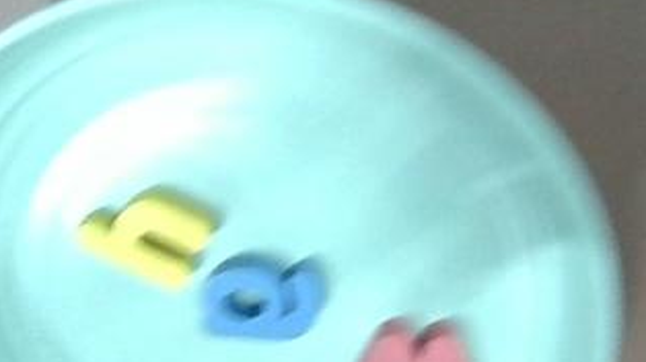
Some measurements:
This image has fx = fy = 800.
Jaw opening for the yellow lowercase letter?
approximately 28 mm
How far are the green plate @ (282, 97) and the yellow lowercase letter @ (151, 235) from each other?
approximately 55 mm
